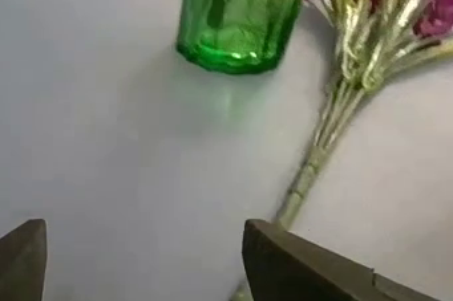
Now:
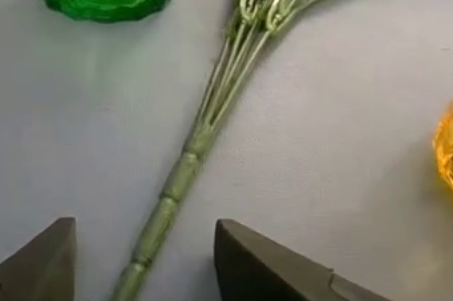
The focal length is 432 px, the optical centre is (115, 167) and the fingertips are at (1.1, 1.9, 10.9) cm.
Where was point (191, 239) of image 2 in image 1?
[310, 227]
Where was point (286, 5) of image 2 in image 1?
[378, 72]
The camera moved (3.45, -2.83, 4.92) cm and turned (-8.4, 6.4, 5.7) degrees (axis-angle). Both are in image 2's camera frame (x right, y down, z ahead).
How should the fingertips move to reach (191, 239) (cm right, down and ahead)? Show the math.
Same point in image 1: (310, 227)
Lens distortion: small
With the camera's turn undone = (310, 227) rotated by (8.4, -6.4, -5.7) degrees = (255, 146)
Shift in y = 146 - 239 = -93 px
Pixels from centre = 146 - 167 = -21 px
Depth = (focal length × move down - pixels from centre × move ahead) / shift = (432 × (-2.83) - (-21) × 4.92) / (-93) = (-1222.56 - (-103.32)) / (-93) = -1119.24 / (-93) = 12.0 cm
Right of the camera = (x - centre x) × depth / focal length = (191 - 115) × 12.0 / 432 = 2.1 cm
Down from the camera = (y - centre y) × depth / focal length = (239 - 167) × 12.0 / 432 = 2.0 cm
From the fingertips = (right, down, depth) - fingertips = (2.1, 2.0, 12.0) - (1.1, 1.9, 10.9) = (1.0, 0.1, 1.1) cm
Between the fingers? maybe
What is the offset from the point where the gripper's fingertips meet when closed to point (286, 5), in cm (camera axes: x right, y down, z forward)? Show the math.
Same point in image 1: (378, 72)
Lens distortion: small, but the point shifts too little to triangulate reliably
Depth ≈ 18.0 cm
Right of the camera = (x - centre x) × depth / focal length = (286 - 115) × 18.0 / 432 = 7.1 cm
Down from the camera = (y - centre y) × depth / focal length = (5 - 167) × 18.0 / 432 = -6.8 cm
From the fingertips = (right, down, depth) - fingertips = (7.1, -6.8, 18.0) - (1.1, 1.9, 10.9) = (6.0, -8.7, 7.1) cm
Between the fingers? no
